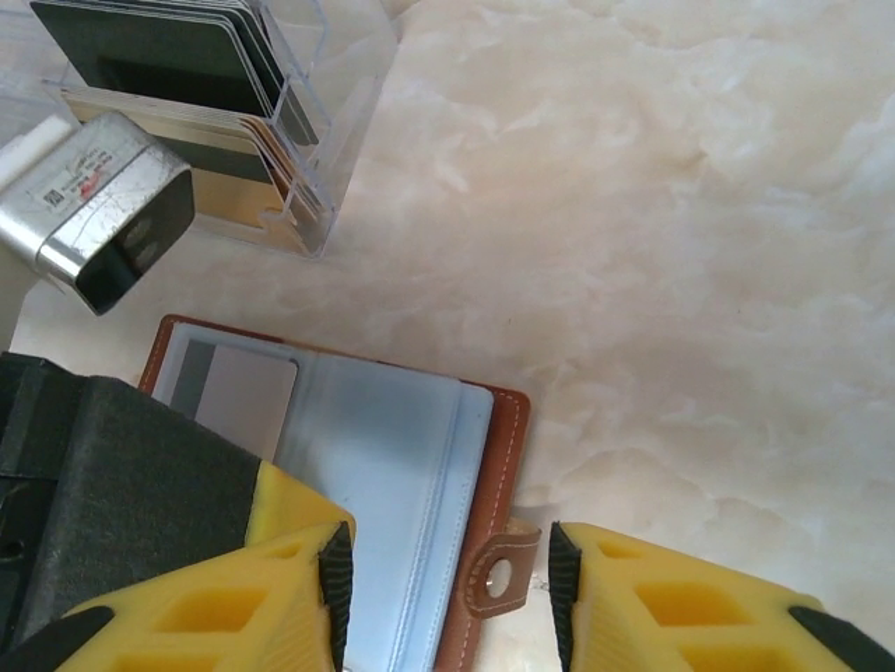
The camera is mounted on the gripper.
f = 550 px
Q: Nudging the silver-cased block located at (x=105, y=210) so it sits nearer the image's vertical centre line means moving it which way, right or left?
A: Right
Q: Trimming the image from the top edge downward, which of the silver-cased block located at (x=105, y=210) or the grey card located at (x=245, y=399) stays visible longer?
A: The grey card
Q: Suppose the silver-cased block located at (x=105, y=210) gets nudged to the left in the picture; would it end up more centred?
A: No
